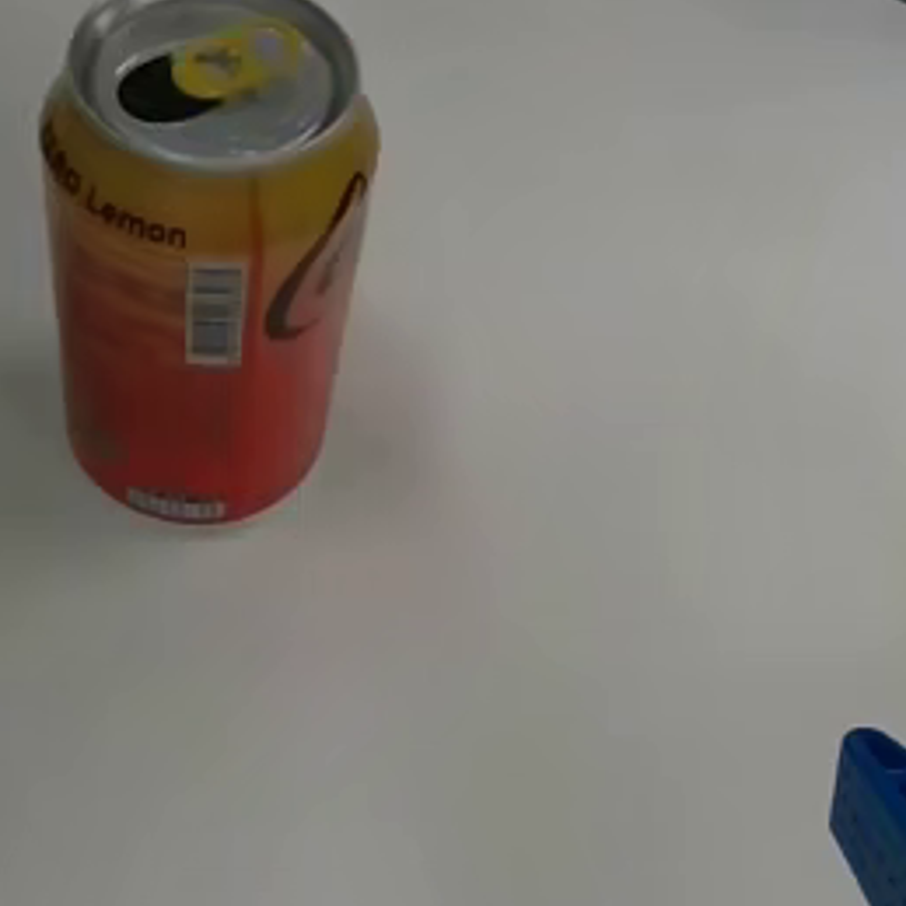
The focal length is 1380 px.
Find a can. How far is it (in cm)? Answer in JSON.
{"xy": [204, 183], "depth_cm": 24.2}
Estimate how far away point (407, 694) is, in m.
0.316
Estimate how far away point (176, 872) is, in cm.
28.4
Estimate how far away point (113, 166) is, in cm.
24.5
